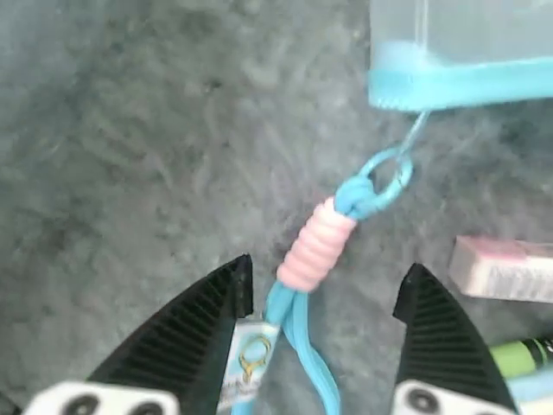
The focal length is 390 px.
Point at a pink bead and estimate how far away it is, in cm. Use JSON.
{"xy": [317, 245], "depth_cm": 13.6}
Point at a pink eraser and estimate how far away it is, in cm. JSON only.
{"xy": [505, 269], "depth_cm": 13.3}
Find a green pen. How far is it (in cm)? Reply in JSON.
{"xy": [523, 354], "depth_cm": 15.0}
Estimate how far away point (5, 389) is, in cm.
16.6
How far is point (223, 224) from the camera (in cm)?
14.1
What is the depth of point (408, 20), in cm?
11.8
